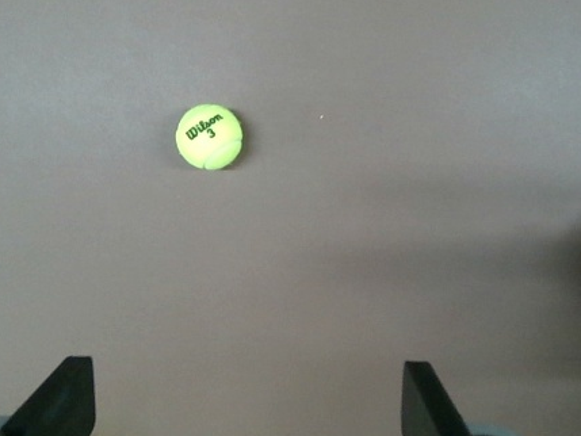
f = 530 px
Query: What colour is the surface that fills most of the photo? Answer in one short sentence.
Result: The surface is grey.
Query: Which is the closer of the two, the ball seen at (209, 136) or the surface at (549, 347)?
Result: ball seen at (209, 136)
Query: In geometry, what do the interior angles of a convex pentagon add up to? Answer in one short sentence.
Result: The interior angles of a convex pentagon add up to 540 degrees.
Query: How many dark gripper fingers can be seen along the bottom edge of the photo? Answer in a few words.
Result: Two gripper fingers
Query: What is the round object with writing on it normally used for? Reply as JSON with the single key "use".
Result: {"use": "playing tennis"}
